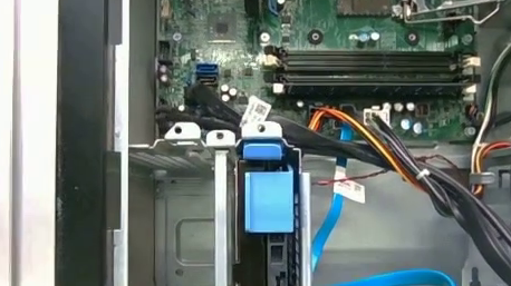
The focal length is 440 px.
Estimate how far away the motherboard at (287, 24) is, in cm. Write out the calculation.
Real size ≈ 24.2 cm
Opposite edges: (160, 24), (473, 24)
Size in pixels = 473 − 160 = 313 px
Distance = focal length × real size ÷ size in pixels = 440 × 24.2 ÷ 313 = 34.0 cm
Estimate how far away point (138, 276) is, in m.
0.283
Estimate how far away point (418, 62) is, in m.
0.333
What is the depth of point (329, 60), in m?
0.332
